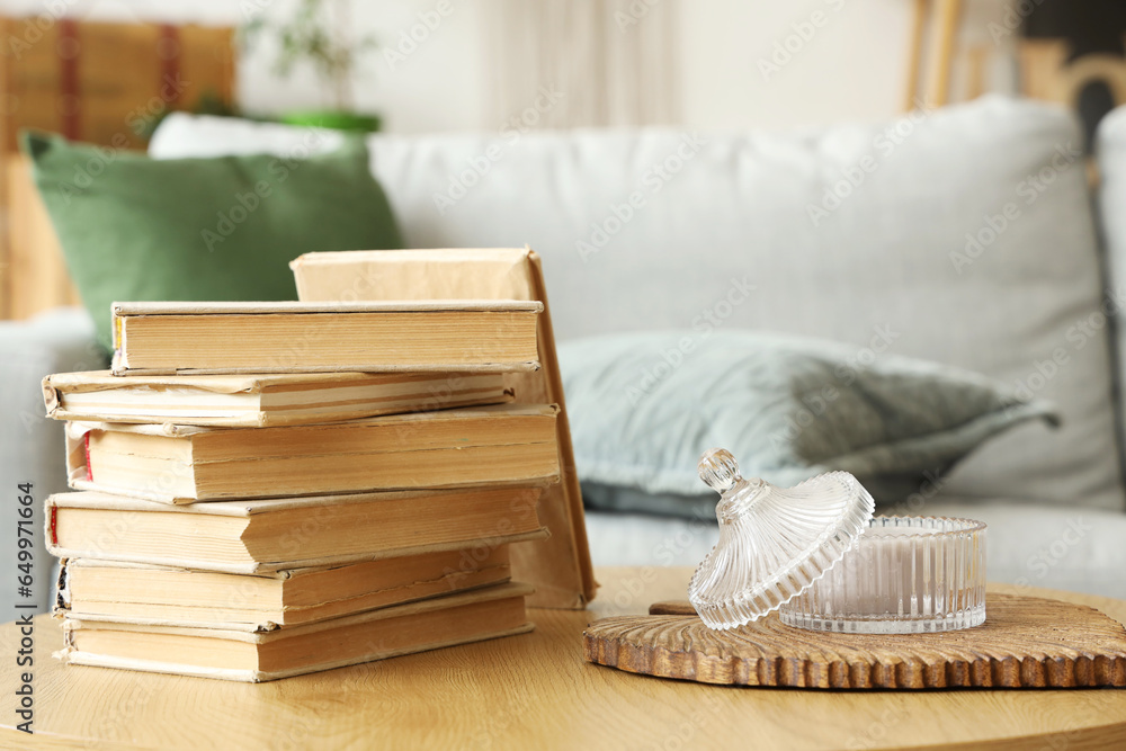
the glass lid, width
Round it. 9 cm
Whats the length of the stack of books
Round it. I make the stack of books about 23 cm.
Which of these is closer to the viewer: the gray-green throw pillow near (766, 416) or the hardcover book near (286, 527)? Looks like the hardcover book.
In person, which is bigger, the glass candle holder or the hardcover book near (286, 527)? bigger is the hardcover book
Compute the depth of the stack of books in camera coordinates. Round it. Depth: 77 cm.
